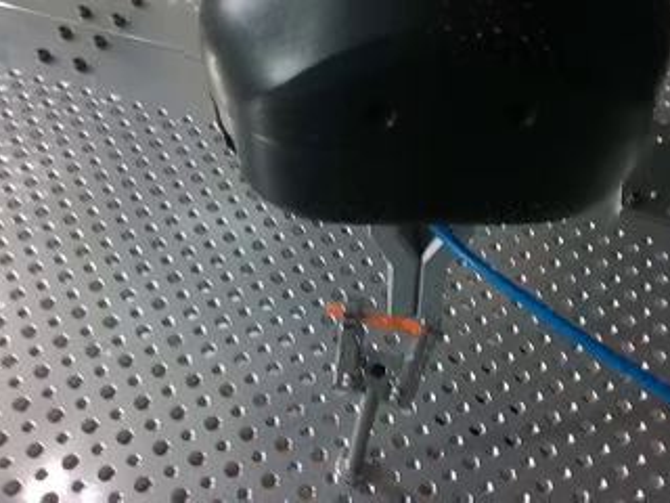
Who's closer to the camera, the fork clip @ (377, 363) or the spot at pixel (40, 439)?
The fork clip @ (377, 363).
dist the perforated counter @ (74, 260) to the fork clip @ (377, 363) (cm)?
About 24.4 cm.
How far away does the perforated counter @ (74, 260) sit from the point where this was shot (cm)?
About 40.3 cm.
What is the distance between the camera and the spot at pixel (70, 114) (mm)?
About 476 mm.
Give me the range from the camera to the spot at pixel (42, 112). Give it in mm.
About 476 mm.
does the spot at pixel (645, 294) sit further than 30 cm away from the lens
Yes.
